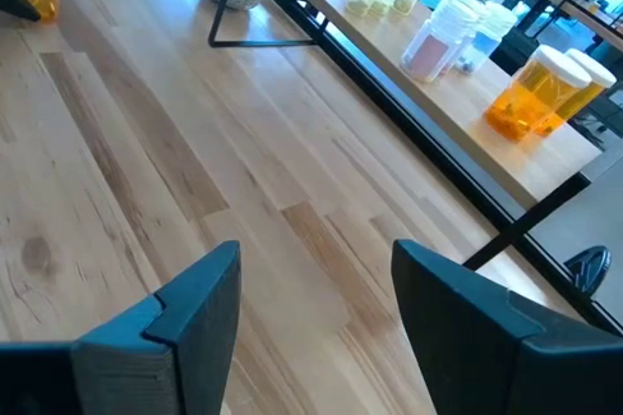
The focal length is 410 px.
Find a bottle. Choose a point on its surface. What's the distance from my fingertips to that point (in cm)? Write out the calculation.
Where the fingertips would meet: at (323, 256), depth ≈ 10.9 cm
Bottle: at (552, 77), depth ≈ 32.0 cm
Ahead = object depth - fingertip depth = 32.0 - 10.9 = 21.1 cm
Right of the fingertips ≈ 20.0 cm
Down from the fingertips ≈ -10.4 cm
Straight-line distance = √(ahead² + right² + down²) = √(21.1² + 20.0² + (-10.4)²) = 30.9 cm
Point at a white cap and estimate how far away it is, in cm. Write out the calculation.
Position in the image: (600, 74)
Opposite edges: (569, 49), (611, 84)
Span in pixels = √((611 - 569)² + (84 - 49)²) = 55 px
Actual span ≈ 4.4 cm
Distance from the camera = focal length × actual span / span in pixels = 410 × 4.4 / 55 = 32.8 cm
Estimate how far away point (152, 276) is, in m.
0.297
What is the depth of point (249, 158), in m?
0.421
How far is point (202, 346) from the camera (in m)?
0.070
